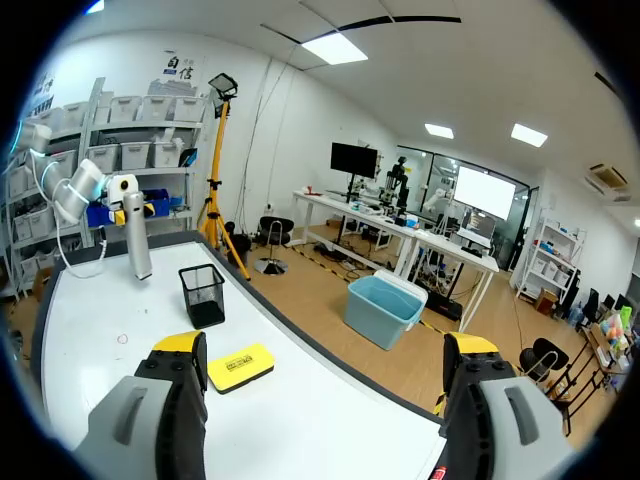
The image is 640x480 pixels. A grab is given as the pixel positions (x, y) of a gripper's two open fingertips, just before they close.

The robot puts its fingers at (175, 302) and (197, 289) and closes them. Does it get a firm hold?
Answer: Yes

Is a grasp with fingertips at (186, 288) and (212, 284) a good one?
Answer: No

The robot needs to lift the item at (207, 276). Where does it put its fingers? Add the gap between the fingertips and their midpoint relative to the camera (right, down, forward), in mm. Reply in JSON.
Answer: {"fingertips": [[181, 294], [225, 287]], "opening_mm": 90, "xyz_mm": [-229, 88, 343]}

